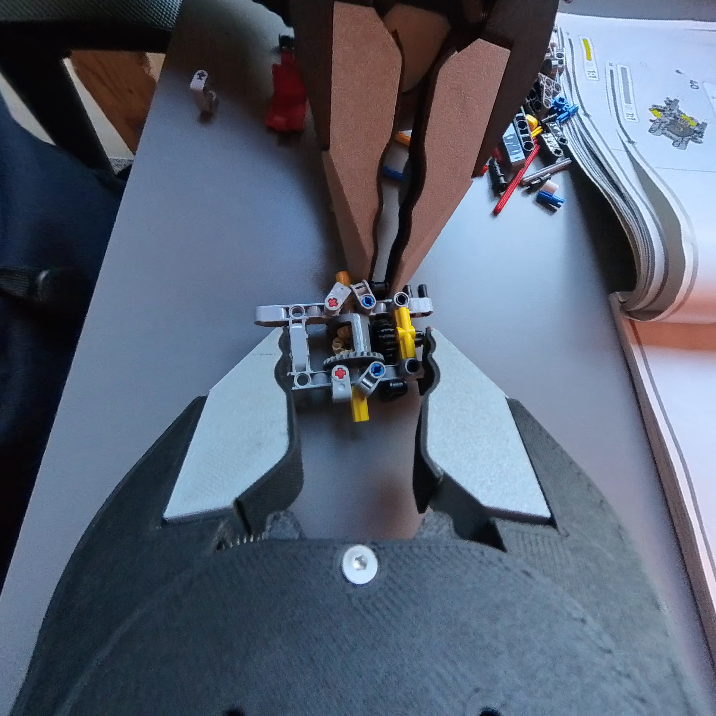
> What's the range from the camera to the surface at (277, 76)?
Seen from the camera, the surface at (277, 76) lies at a depth of 0.190 m.
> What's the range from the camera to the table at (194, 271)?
Seen from the camera, the table at (194, 271) lies at a depth of 0.165 m.
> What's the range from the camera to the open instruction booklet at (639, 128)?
Seen from the camera, the open instruction booklet at (639, 128) lies at a depth of 0.203 m.
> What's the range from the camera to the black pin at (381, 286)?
Seen from the camera, the black pin at (381, 286) lies at a depth of 0.145 m.
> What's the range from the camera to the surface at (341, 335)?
Seen from the camera, the surface at (341, 335) lies at a depth of 0.143 m.
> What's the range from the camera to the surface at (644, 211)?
Seen from the camera, the surface at (644, 211) lies at a depth of 0.159 m.
